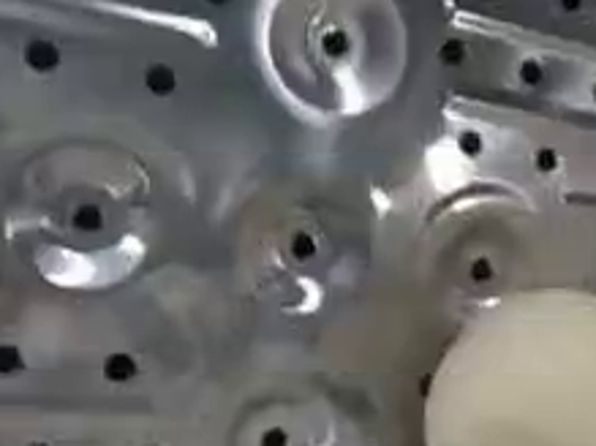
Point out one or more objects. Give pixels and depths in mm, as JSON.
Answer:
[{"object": "perforated tray", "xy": [61, 229], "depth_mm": 221}]

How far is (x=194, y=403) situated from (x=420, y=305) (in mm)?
63

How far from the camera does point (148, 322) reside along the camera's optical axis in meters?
0.227

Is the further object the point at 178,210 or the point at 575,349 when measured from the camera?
the point at 178,210

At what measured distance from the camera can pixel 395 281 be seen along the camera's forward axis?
24.1 cm

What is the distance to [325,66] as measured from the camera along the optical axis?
0.233 metres

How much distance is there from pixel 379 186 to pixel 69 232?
75 mm

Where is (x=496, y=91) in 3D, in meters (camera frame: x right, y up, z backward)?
(0.055, 0.037, -0.244)

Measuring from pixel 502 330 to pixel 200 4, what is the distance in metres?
0.105

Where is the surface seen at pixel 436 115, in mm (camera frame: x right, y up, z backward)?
(38, 29, -240)

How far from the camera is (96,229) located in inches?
8.74

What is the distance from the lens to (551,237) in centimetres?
25.0

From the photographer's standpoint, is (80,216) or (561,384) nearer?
(561,384)

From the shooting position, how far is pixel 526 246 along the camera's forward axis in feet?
0.816

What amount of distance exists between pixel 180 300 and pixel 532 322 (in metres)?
0.085

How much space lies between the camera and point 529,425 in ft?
0.632

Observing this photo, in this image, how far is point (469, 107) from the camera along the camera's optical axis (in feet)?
0.795
